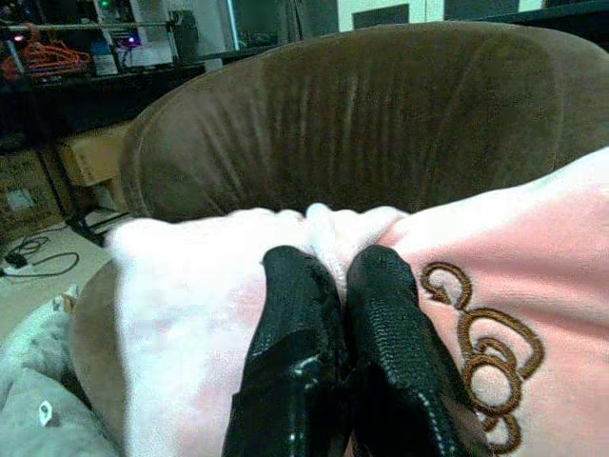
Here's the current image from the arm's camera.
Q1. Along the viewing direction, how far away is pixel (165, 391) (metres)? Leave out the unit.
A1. 0.107

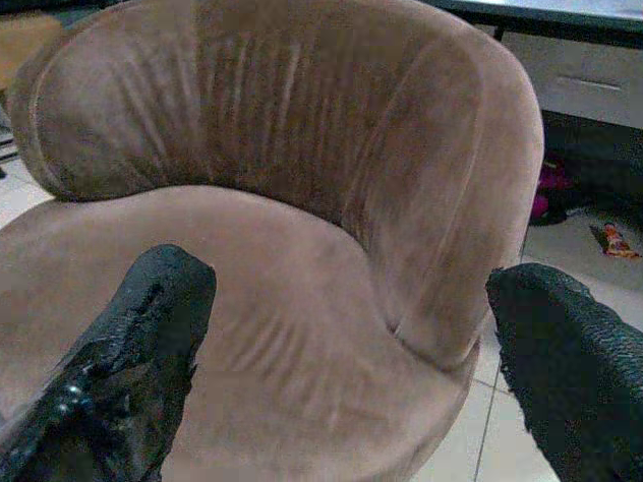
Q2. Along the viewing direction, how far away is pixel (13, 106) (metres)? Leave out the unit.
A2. 0.683

